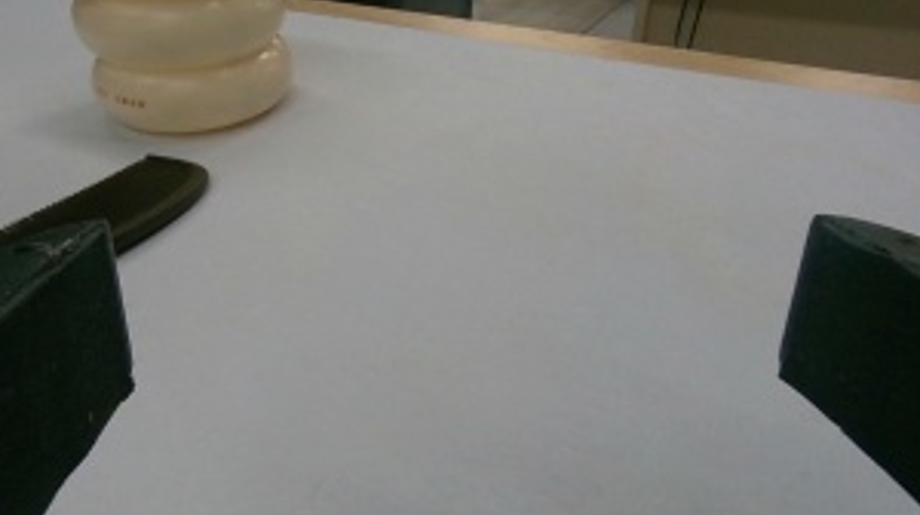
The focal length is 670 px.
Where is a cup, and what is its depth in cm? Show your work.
Position in the image: (176, 10)
Endpoints: (76, 22), (283, 1)
Size in pixels = √((283 - 76)² + (22 - 1)²) = 208 px
Real size ≈ 9.5 cm
Distance from the camera = focal length × real size / size in pixels = 670 × 9.5 / 208 = 30.6 cm
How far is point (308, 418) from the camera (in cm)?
18.1
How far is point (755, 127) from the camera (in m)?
0.321
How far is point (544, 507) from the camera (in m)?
0.156
